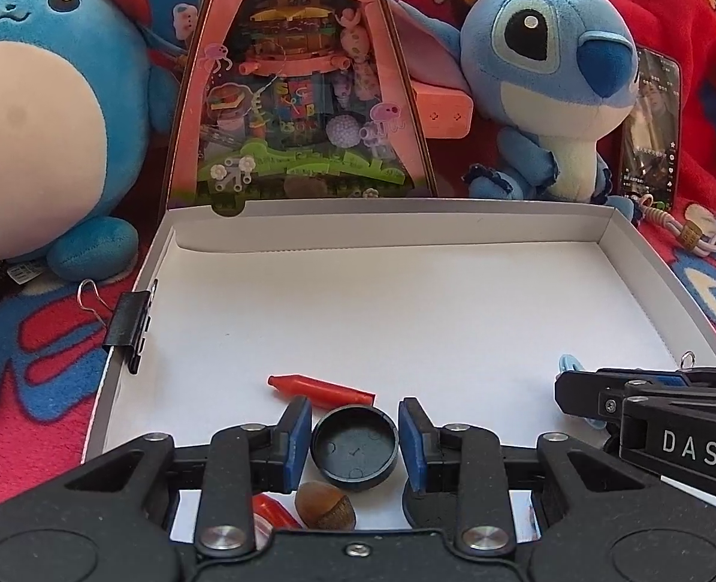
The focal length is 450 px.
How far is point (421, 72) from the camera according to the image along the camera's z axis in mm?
275

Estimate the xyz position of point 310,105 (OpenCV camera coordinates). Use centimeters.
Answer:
(-2.8, -10.8, 24.5)

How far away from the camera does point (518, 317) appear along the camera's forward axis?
23.7cm

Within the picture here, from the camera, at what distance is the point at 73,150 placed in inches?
7.34

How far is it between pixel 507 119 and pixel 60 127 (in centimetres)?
26.9

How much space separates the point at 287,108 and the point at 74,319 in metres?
0.173

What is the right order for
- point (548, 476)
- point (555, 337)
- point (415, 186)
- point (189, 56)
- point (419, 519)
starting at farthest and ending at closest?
point (415, 186) → point (555, 337) → point (189, 56) → point (419, 519) → point (548, 476)

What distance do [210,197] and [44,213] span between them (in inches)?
3.98

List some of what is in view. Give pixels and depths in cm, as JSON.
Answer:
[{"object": "box", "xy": [624, 234], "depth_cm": 26.8}, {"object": "black cap", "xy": [355, 448], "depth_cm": 16.6}]

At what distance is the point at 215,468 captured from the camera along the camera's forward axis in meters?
0.080

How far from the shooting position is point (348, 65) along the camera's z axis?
0.230 m

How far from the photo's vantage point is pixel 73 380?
18.4 cm

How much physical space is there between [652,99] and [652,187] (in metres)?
0.089

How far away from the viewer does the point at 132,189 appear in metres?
0.258

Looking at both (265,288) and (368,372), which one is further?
(265,288)

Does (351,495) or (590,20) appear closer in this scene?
(351,495)

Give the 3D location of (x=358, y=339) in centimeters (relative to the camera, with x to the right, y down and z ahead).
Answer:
(0.0, 2.4, 21.9)

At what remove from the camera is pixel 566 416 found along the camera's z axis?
0.189m
